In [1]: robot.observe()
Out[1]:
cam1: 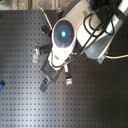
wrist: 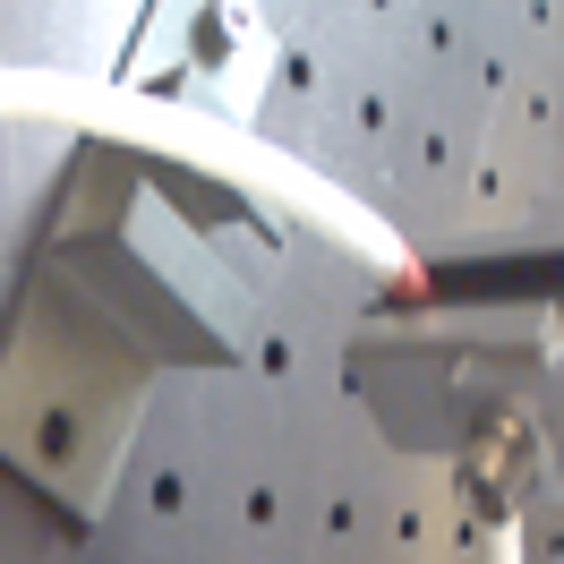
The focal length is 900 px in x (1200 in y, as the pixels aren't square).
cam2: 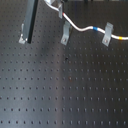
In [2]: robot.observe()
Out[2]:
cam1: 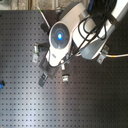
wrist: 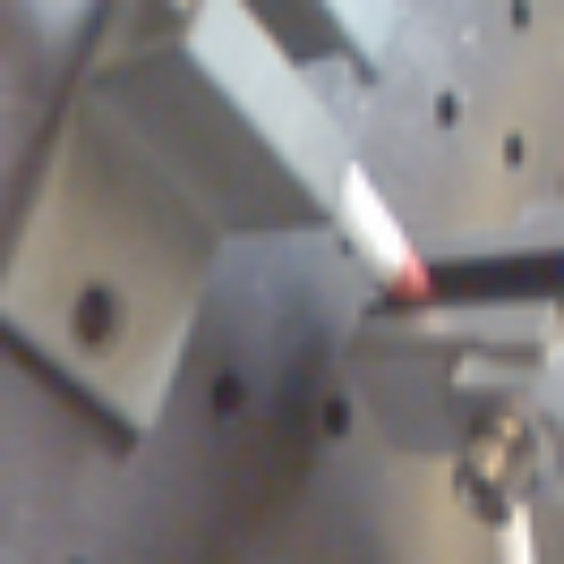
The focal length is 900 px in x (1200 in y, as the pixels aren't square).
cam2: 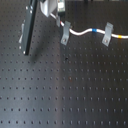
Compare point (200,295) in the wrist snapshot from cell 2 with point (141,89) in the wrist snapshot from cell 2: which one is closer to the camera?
Point (141,89) in the wrist snapshot from cell 2
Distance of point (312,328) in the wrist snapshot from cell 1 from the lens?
About 193 mm
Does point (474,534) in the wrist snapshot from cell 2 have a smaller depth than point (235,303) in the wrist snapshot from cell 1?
No
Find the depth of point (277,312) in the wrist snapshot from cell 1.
About 187 mm
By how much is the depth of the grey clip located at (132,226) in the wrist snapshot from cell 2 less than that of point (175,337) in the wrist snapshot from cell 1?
28 mm
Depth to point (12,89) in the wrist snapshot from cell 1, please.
About 118 mm
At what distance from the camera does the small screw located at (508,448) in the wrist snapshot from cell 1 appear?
About 107 mm
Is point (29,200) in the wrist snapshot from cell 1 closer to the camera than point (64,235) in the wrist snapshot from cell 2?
No
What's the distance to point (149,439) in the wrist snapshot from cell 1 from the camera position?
About 164 mm
